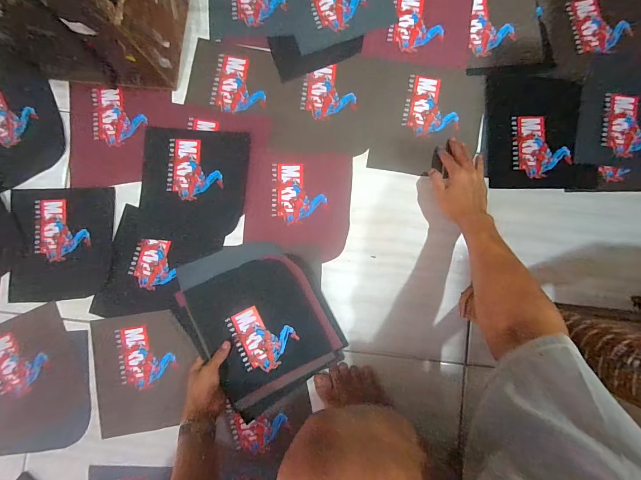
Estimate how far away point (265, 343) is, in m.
0.593
